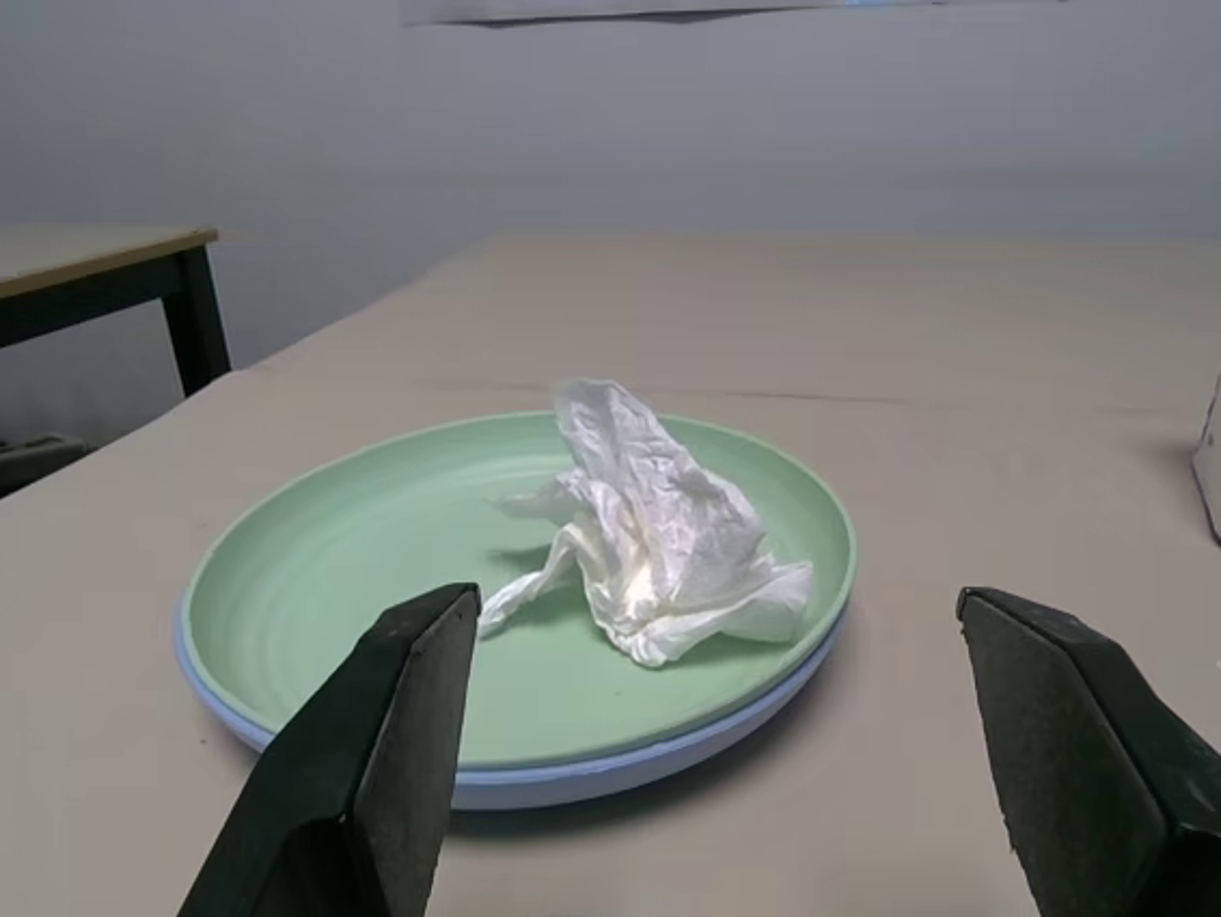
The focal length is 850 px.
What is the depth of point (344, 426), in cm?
43.5
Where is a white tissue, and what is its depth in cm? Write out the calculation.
Pixel: (665, 538)
Opposite edges: (635, 661), (676, 443)
Span in pixels = sqrt((676 - 635)**2 + (661 - 443)**2) = 222 px
True span ~ 5.8 cm
Depth = focal length * true span / span in pixels = 850 * 5.8 / 222 = 22.2 cm
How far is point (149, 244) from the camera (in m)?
1.035
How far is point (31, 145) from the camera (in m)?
1.378
